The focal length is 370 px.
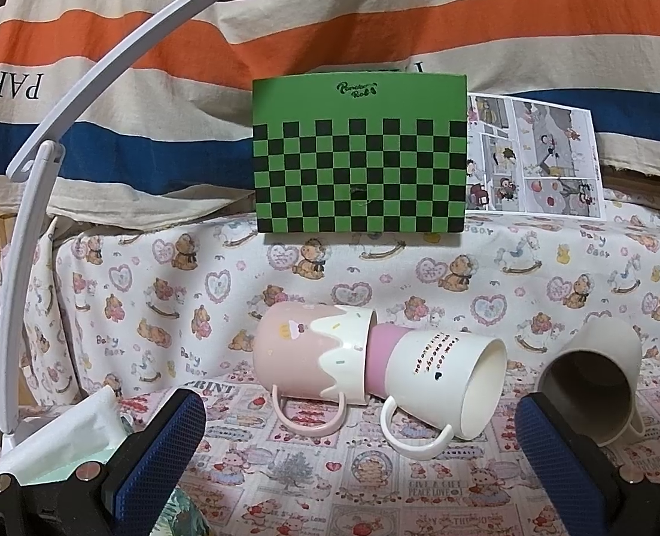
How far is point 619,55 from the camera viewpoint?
0.291 metres

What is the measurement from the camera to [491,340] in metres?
0.230

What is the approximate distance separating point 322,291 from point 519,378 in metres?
0.209

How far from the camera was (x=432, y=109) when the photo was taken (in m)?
0.256

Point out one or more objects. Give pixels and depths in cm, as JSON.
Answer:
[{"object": "pink cup", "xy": [309, 357], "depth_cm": 26.6}, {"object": "green checkered box", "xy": [359, 157], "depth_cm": 27.5}, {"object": "comic sheet", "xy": [536, 166], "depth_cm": 37.5}, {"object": "white cup", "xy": [446, 387], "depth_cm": 22.1}, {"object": "packet", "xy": [168, 533], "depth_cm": 12.4}]

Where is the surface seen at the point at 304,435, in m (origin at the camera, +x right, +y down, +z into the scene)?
(-0.021, 0.124, 0.253)

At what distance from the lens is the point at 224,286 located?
1.096 ft

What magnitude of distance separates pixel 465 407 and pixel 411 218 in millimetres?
158

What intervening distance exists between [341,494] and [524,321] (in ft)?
0.776

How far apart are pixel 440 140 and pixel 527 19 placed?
0.274 metres

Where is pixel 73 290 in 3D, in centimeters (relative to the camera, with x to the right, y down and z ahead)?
(-30.3, 2.1, 35.7)

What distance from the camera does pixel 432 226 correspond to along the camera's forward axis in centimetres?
28.5

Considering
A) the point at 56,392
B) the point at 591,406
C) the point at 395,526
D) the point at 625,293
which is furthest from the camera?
the point at 56,392

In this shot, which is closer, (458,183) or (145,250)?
(458,183)

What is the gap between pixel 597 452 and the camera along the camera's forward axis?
61 mm

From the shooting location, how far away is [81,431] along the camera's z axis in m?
0.142

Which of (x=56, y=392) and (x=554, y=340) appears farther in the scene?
(x=56, y=392)

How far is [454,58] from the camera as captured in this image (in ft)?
1.247
